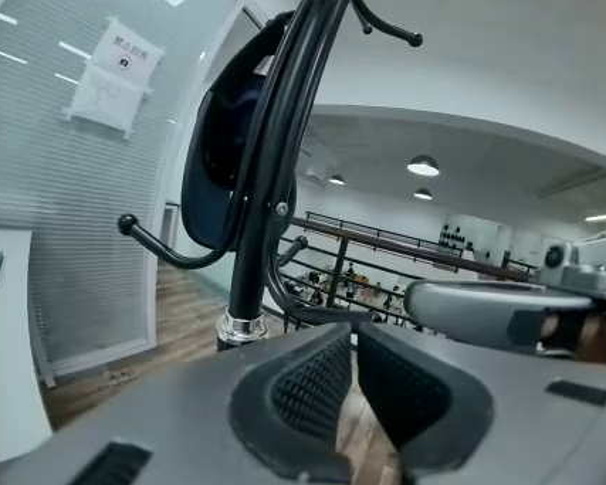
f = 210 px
**Would you say the spot at pixel column 460, row 67 is behind the spot at pixel column 278, row 121, depth-wise, from the camera's view?**
yes

**How much distance separates the camera from the spot at pixel column 416, row 166, in meters?**
2.77m

**At what distance from the camera does the spot at pixel column 171, row 314 appear, in meters?**
1.63m

**How far into the scene is the spot at pixel column 457, row 136, counting from the camera, in meters?**
2.26m

**distance from camera to the spot at pixel column 410, row 80, in meters?**
1.38m

**Estimate depth: the spot at pixel column 349, row 98. Use meters.**
1.69m

**What's the 3D distance the spot at pixel column 410, row 80 to the spot at pixel column 171, row 314, in meters?**
2.80m

